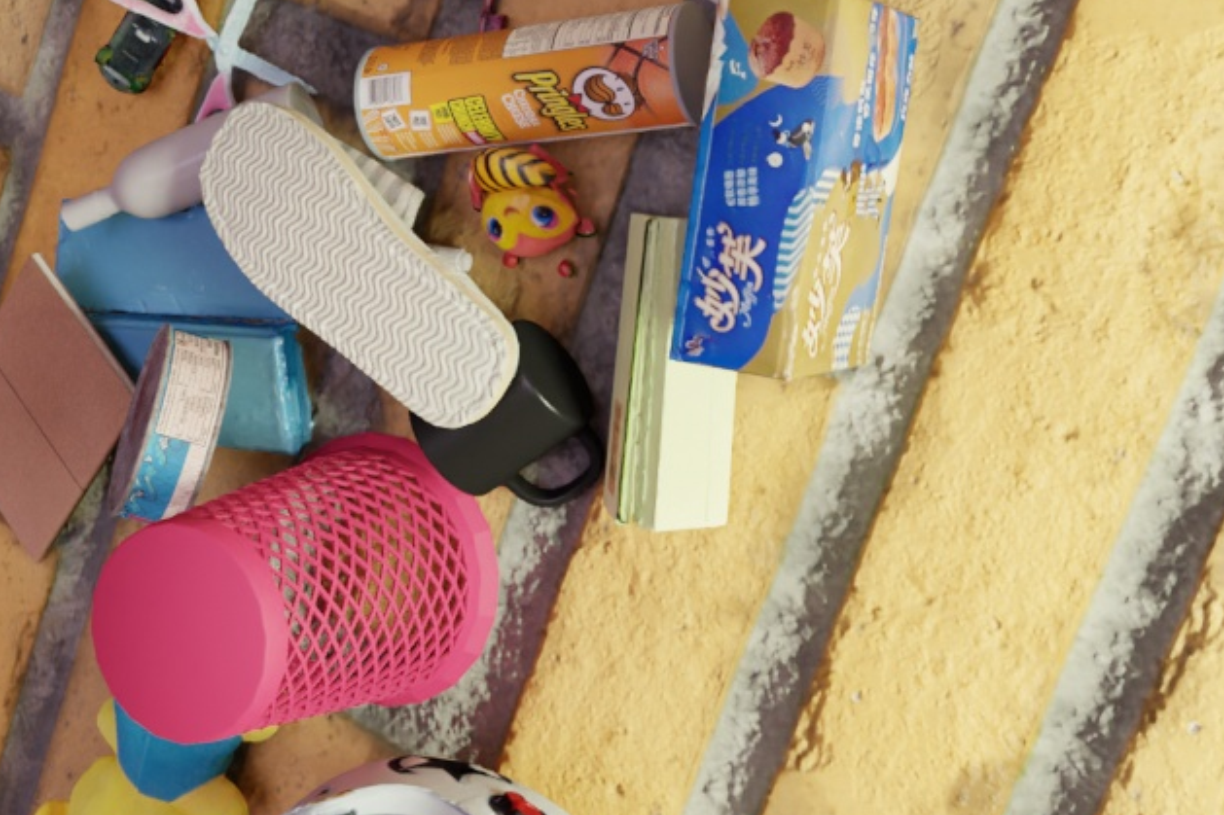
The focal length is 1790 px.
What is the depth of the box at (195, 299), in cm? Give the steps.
Edges: (107, 217), (296, 454)
Physical size across the view ≈ 21.4 cm
Apparent size = √((296 - 107)² + (454 - 217)²) = 303 px
Depth = focal length × physical size / apparent size = 1790 × 21.4 / 303 = 126.4 cm
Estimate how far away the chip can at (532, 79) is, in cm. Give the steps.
Edges: (353, 113), (709, 58)
Physical size across the view ≈ 22.2 cm
Apparent size = √((709 - 353)² + (113 - 58)²) = 360 px
Depth = focal length × physical size / apparent size = 1790 × 22.2 / 360 = 110.4 cm
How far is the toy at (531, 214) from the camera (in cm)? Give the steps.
Edges: (501, 148), (547, 255)
Physical size across the view ≈ 7.3 cm
Apparent size = √((547 - 501)² + (255 - 148)²) = 116 px
Depth = focal length × physical size / apparent size = 1790 × 7.3 / 116 = 112.6 cm
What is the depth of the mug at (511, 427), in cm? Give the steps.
Edges: (446, 480), (572, 355)
Physical size across the view ≈ 11.1 cm
Apparent size = √((572 - 446)² + (480 - 355)²) = 177 px
Depth = focal length × physical size / apparent size = 1790 × 11.1 / 177 = 112.3 cm
